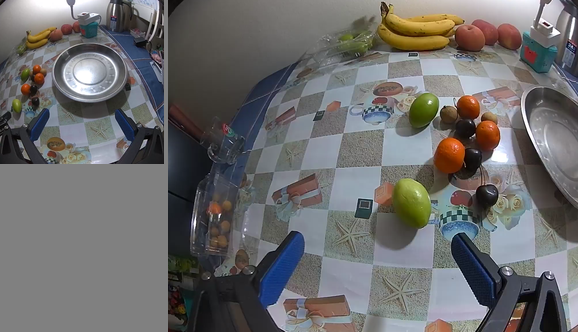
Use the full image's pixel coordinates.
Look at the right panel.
In this image, which is closer: pixel <408, 64> or pixel <486, 114>?
[A] pixel <408, 64>
[B] pixel <486, 114>
B
Of pixel <349, 286> and pixel <488, 272>, is the latter farther from the camera?
[A] Yes
[B] No
B
i need the depth for pixel <281, 276>
[A] 34 cm
[B] 12 cm
[C] 20 cm
[D] 7 cm
D
Estimate the true distance between pixel <424, 87> and pixel <486, 114>.
[A] 12 cm
[B] 33 cm
[C] 54 cm
[D] 20 cm
A
How much distance lies between pixel <281, 276> and pixel <488, 272>, point to point?
[A] 5 cm
[B] 10 cm
[C] 19 cm
[D] 36 cm
B
What's the camera's distance to pixel <320, 309>?
[A] 16 cm
[B] 7 cm
[C] 34 cm
A
